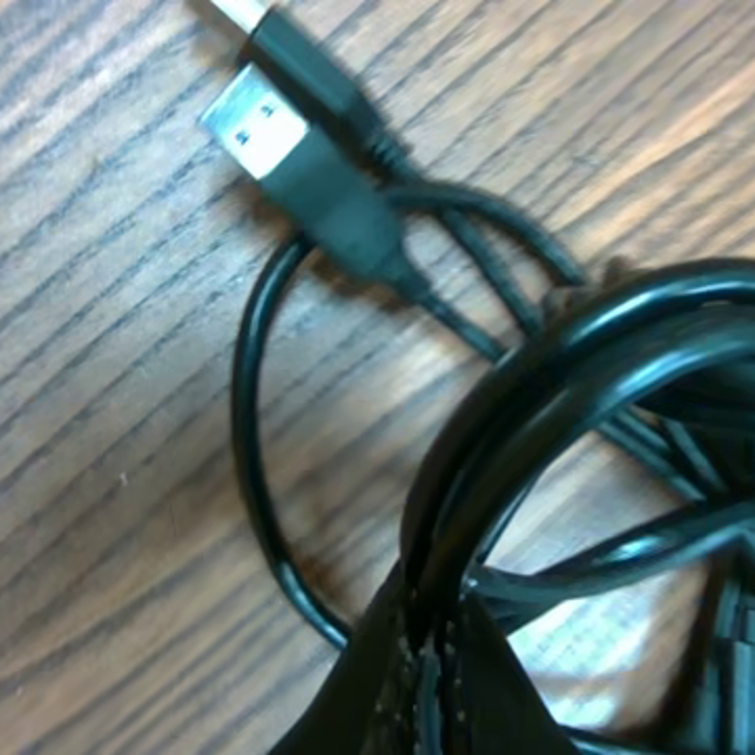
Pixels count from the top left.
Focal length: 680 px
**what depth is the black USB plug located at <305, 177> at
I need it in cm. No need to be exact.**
The black USB plug located at <305, 177> sits about 11 cm away.

